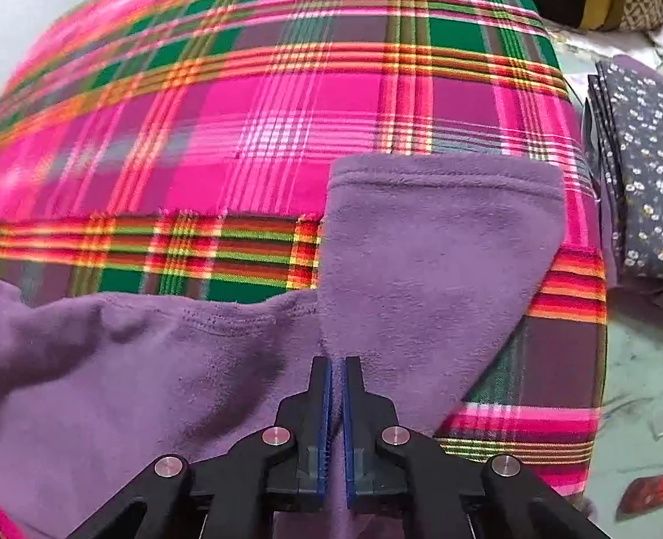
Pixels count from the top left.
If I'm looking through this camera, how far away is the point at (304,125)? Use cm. about 16.2 cm
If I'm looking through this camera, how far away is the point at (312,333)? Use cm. about 12.7 cm
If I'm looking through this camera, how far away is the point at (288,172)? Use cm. about 15.4 cm
